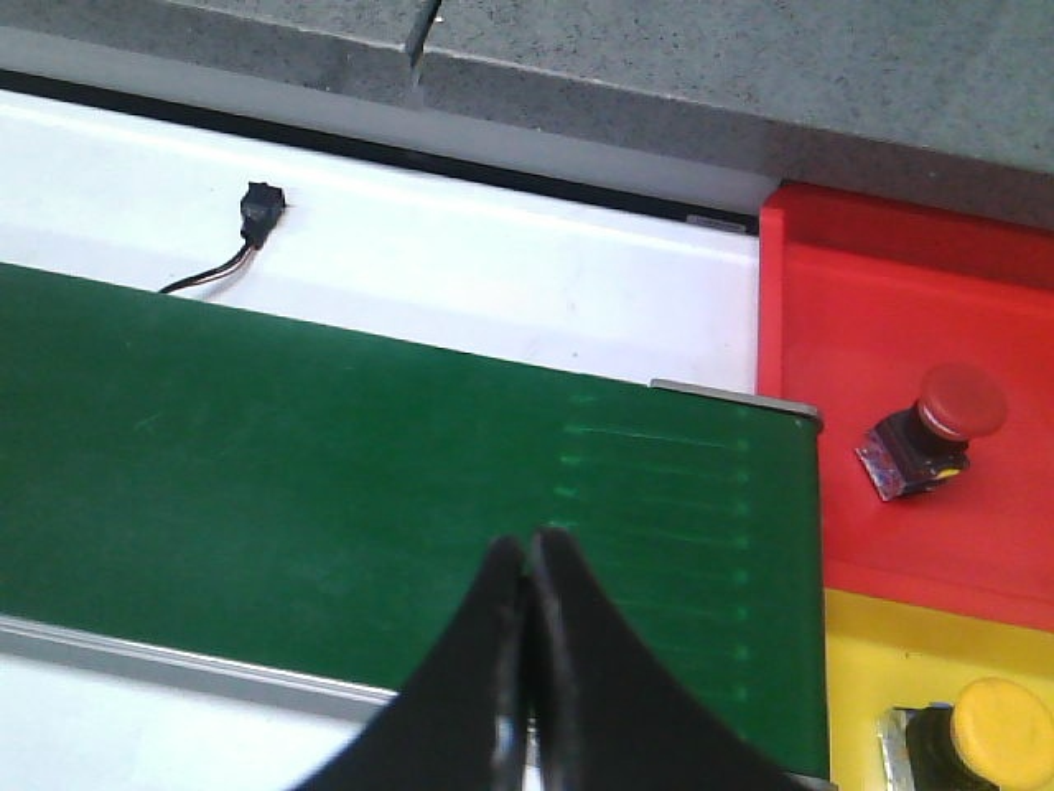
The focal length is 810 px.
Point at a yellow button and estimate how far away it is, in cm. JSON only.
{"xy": [1000, 724], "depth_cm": 29.2}
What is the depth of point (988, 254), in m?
0.49
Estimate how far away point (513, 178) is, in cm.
52.7
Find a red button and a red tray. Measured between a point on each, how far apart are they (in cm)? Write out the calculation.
Red button: pixel (960, 399), depth ~ 36.7 cm
Red tray: pixel (880, 289), depth ~ 50.2 cm
Offset across the image ~ 6.8 cm
Depth offset = 50.2 - 36.7 = 13.5 cm
Straight-line distance = sqrt(offset across the image**2 + depth offset**2) = sqrt(6.8**2 + 13.5**2) = 15.1 cm
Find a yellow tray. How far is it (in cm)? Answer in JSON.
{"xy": [895, 655], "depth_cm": 37.8}
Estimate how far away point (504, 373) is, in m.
0.36
